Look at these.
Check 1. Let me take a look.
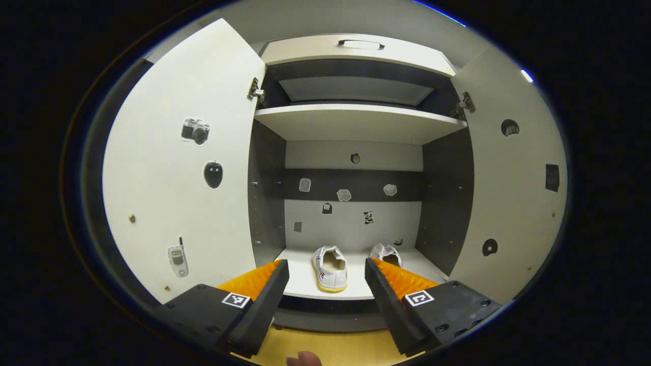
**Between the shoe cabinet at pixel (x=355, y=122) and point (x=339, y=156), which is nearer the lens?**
shoe cabinet at pixel (x=355, y=122)

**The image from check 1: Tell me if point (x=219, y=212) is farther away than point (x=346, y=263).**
no

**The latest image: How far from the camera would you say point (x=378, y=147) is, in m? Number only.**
0.528

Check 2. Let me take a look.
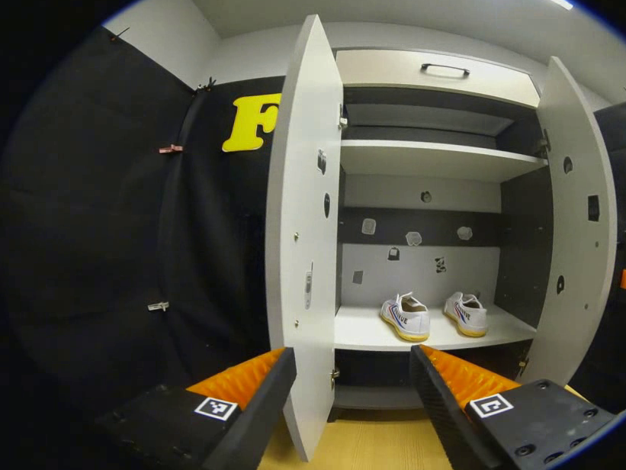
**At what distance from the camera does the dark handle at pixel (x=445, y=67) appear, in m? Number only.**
0.387

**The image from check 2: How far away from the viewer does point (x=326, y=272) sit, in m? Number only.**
0.364

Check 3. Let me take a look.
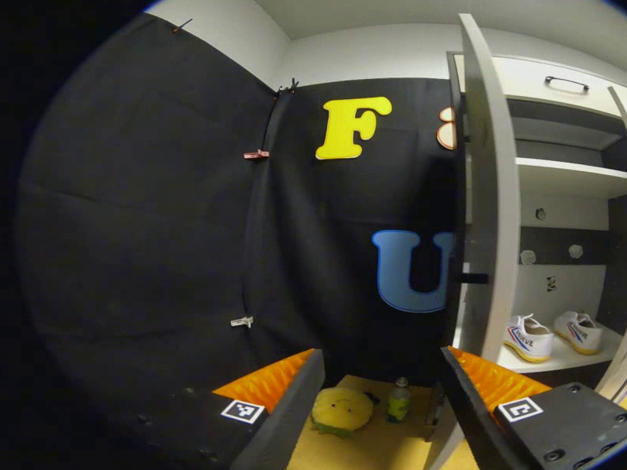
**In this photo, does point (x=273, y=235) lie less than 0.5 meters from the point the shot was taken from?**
no

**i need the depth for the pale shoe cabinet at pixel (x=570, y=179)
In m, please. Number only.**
0.301

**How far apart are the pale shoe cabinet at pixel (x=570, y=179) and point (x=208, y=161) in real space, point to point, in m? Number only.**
1.036

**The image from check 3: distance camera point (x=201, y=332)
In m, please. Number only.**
0.703

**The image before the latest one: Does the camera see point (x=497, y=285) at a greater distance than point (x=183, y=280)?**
no

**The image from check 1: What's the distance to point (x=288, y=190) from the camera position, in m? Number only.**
0.554

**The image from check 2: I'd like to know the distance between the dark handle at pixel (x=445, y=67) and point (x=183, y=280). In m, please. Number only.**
1.192

